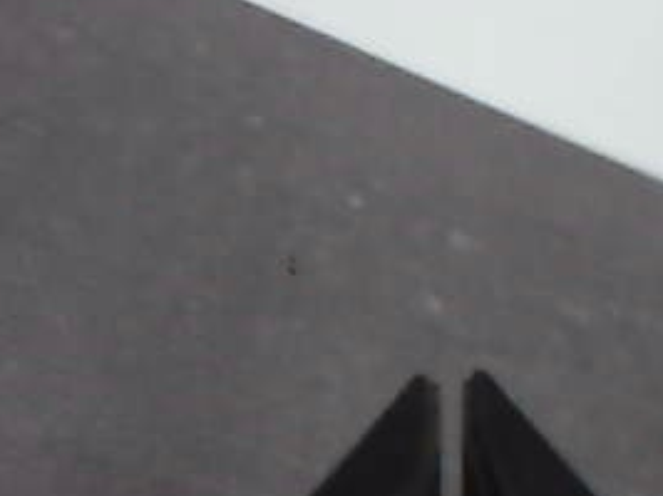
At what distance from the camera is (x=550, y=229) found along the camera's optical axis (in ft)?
2.283

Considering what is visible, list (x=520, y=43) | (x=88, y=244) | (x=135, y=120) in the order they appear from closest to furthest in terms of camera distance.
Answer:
(x=88, y=244), (x=135, y=120), (x=520, y=43)

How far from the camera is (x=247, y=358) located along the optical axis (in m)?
0.492

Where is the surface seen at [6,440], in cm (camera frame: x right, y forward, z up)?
(-11.1, 41.2, -6.5)

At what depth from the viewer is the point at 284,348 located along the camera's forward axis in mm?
508

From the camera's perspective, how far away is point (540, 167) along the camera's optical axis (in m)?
0.760

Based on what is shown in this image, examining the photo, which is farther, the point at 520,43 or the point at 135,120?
the point at 520,43

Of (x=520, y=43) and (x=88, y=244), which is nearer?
(x=88, y=244)

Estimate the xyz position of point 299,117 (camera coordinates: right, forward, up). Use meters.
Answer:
(-0.020, 0.679, 0.078)

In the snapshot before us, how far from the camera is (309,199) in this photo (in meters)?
0.611

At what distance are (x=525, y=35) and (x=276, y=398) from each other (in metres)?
0.388

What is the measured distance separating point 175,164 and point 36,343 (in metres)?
0.156

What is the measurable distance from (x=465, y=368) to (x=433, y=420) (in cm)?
43.8

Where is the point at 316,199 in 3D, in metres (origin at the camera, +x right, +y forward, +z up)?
(-0.008, 0.613, 0.026)

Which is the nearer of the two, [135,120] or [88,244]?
[88,244]

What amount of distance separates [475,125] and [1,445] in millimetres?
444

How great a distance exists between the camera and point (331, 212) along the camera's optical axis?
0.610 meters

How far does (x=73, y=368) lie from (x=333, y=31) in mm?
392

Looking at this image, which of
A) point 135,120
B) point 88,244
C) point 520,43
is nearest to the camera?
point 88,244

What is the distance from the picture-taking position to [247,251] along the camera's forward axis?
0.551m

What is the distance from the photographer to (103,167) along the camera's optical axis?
559 millimetres

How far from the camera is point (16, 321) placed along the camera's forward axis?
0.457 meters

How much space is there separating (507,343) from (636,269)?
0.535 ft
